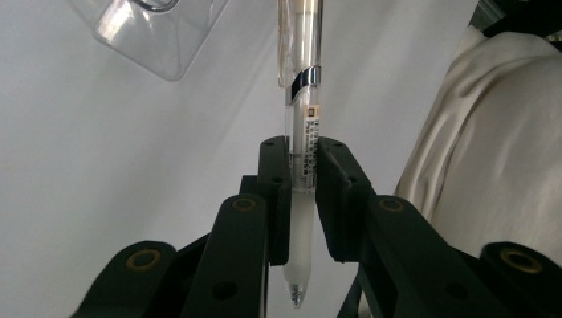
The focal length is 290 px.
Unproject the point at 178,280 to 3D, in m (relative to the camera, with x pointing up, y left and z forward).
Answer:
(-0.026, 0.022, 0.062)

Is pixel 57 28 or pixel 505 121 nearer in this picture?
pixel 57 28

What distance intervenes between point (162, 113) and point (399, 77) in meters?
0.20

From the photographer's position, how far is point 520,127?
24.9cm

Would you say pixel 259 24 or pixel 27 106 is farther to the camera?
pixel 259 24

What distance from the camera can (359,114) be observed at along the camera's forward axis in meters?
0.24

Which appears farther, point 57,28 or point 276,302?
point 276,302

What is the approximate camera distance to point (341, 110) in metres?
0.23

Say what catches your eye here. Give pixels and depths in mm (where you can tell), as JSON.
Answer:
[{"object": "clear pen", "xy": [304, 100]}, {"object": "tray", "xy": [159, 33], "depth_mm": 189}]

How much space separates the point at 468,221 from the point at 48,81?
1.098 feet

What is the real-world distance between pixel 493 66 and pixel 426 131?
102 millimetres

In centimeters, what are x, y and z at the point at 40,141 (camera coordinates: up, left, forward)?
(1.1, 14.3, 17.0)

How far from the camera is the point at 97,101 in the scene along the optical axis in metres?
0.18

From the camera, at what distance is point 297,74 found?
0.09m

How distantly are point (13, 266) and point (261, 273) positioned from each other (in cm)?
19.5

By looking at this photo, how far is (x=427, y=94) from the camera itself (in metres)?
0.26

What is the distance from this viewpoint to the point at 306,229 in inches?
4.11

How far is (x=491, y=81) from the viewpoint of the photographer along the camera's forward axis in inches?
11.00
